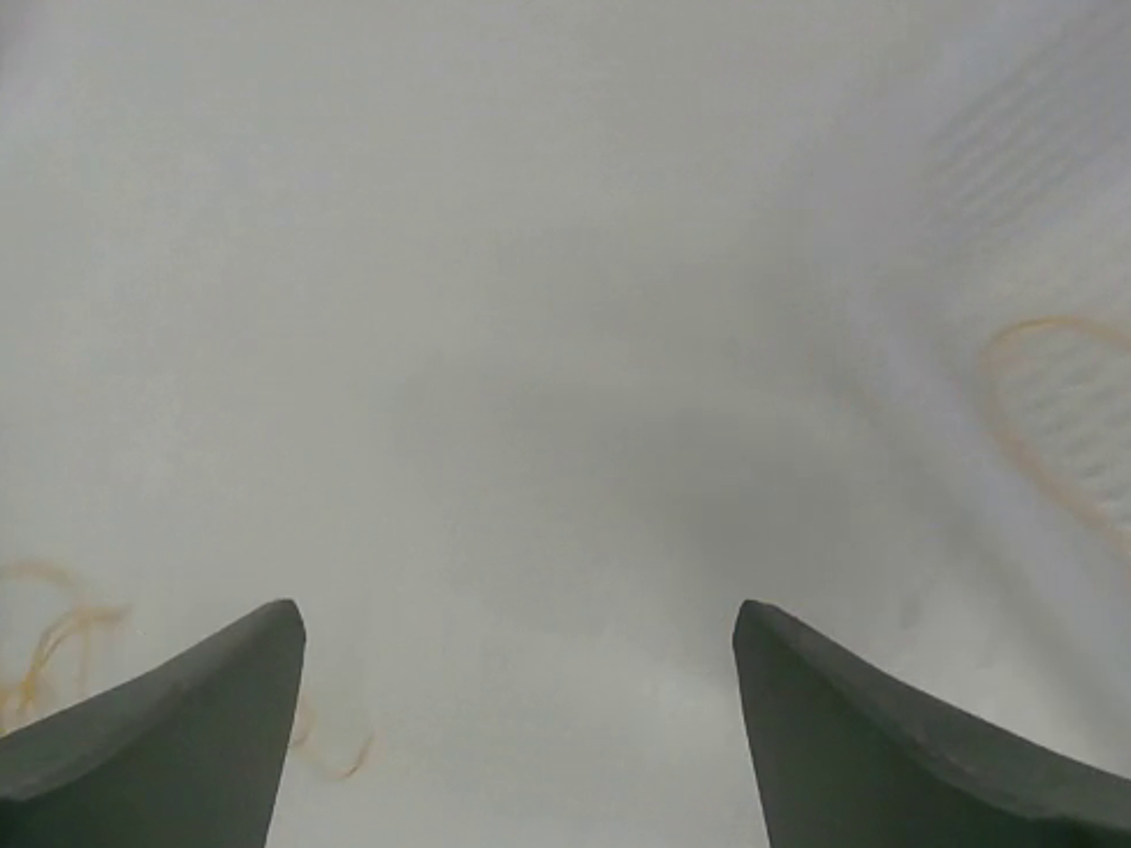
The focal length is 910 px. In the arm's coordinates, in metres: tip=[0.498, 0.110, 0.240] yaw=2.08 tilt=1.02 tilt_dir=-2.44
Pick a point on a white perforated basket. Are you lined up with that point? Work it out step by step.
White perforated basket: at (1064, 170)
Spot straight below the gripper: (684, 636)
Offset right in the image ≈ 0.140 m
Offset up in the image ≈ 0.161 m
Image right, in the arm's axes = (cos(yaw), sin(yaw)) = (cos(2.08), sin(2.08)) = (-0.487, 0.873)
Image up, in the arm's axes = (-sin(yaw), cos(yaw)) = (-0.873, -0.487)
Move = offset right × image right + offset up × image up = 0.140 × (-0.487, 0.873) + 0.161 × (-0.873, -0.487) = (-0.209, 0.044) m
Goal = tip + move = (0.498, 0.110) + (-0.209, 0.044) = (0.289, 0.154) m
Distance to move = √((-0.209)² + 0.044²) = 0.214 m
Lined up (within 0.02 m)? 0.214 ≥ 0.02, so no
